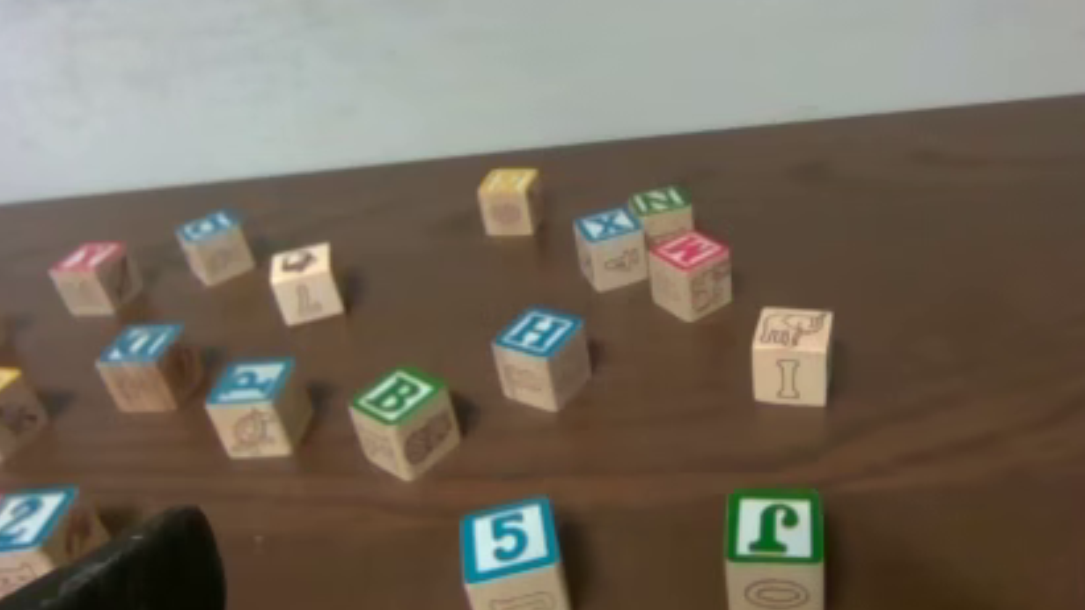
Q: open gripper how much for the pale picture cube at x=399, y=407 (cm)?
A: 3.9 centimeters or so.
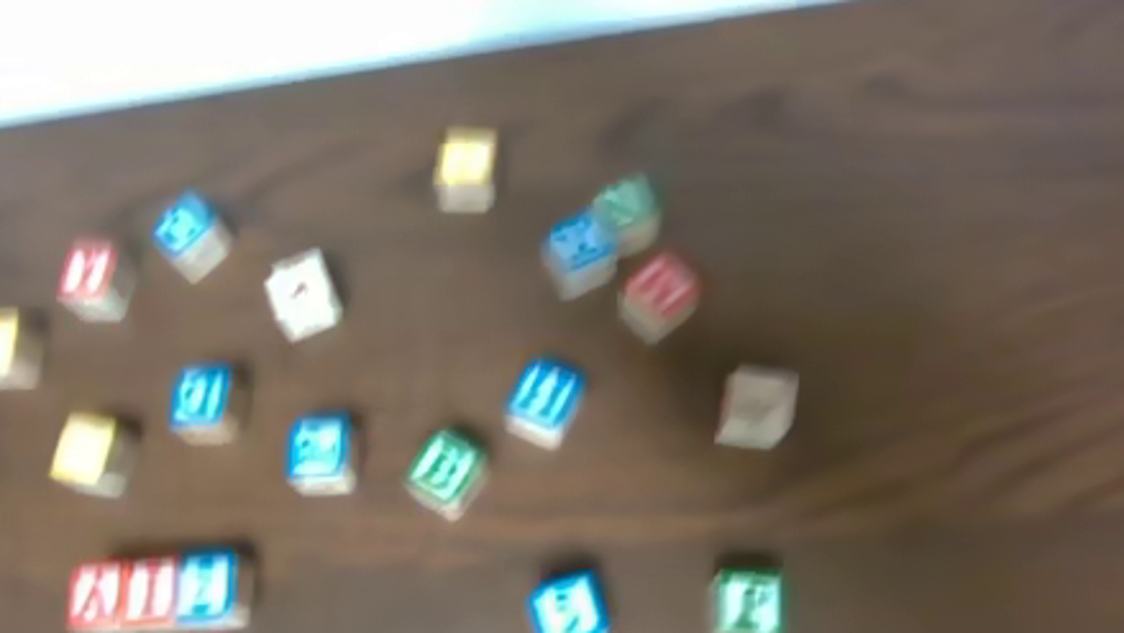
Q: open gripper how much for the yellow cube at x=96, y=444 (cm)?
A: 3.7 centimeters or so.
